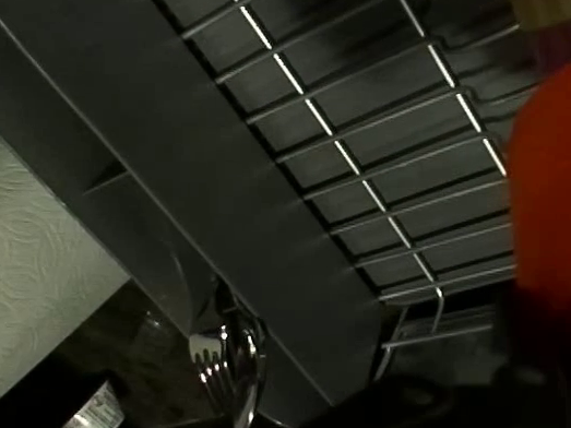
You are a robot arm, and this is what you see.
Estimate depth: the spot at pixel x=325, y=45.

44.8 centimetres

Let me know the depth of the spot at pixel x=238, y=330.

45.2 centimetres

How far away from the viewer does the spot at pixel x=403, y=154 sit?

47.7 centimetres

